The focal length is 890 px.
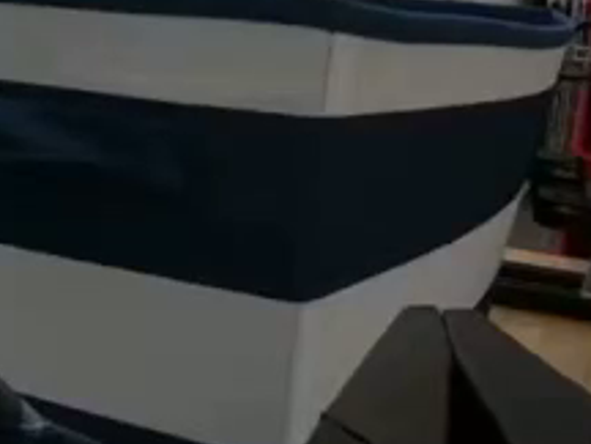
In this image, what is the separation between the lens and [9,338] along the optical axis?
0.338 meters

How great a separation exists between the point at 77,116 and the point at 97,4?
37 mm

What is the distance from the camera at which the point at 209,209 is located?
11.17 inches

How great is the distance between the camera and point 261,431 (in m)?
0.305

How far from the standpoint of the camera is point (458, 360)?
8.8 centimetres

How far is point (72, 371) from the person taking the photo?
33.2 cm

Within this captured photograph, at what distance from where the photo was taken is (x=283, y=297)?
0.945 ft

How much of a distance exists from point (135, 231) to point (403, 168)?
0.298ft

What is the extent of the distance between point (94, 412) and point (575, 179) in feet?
1.288

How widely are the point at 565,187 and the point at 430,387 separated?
0.550 metres

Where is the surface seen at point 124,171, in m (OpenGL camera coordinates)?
(-0.054, 0.016, -0.291)

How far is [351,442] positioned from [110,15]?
0.764 ft

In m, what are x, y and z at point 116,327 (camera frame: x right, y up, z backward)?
(-0.062, -0.037, -0.319)

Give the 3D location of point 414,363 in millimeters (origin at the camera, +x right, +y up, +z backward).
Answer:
(12, -14, -87)

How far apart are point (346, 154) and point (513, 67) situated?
0.101 metres

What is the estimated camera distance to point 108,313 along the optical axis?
0.319m

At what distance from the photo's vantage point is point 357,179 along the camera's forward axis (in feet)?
0.909

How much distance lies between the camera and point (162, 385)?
31.7cm

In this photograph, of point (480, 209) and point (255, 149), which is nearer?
point (255, 149)
